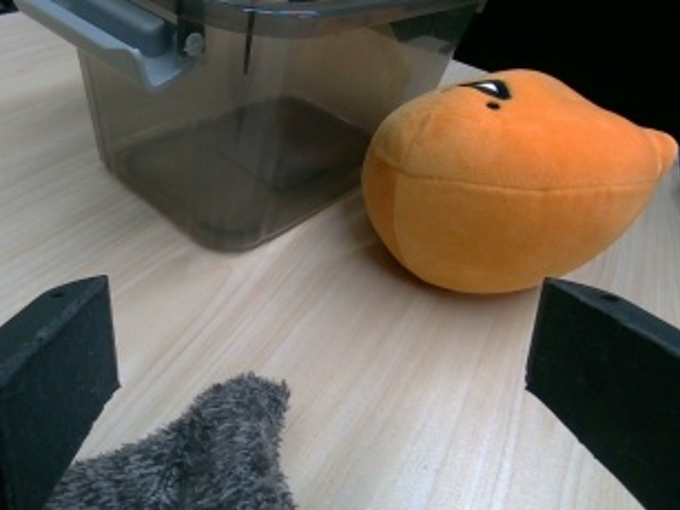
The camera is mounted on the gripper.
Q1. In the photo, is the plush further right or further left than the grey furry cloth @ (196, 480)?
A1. right

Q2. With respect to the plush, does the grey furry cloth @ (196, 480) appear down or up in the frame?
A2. down

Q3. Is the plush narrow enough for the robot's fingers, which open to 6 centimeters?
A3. no

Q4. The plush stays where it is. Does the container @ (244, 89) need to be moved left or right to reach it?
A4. right

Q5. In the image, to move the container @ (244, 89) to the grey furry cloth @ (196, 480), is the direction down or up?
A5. down

